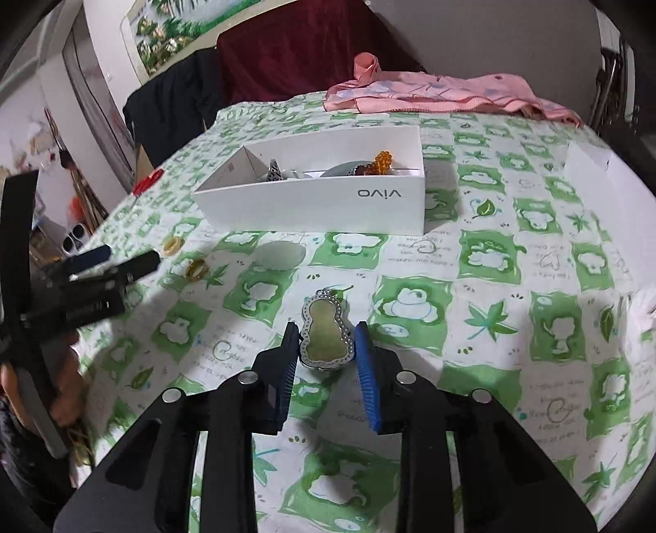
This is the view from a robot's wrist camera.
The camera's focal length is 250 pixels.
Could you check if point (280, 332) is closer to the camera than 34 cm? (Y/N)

Y

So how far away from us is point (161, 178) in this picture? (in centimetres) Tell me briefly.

About 40.9 cm from the camera.

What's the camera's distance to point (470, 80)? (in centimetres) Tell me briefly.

Depth: 46.3 cm.

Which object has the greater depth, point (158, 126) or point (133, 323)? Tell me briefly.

Point (158, 126) lies farther out.

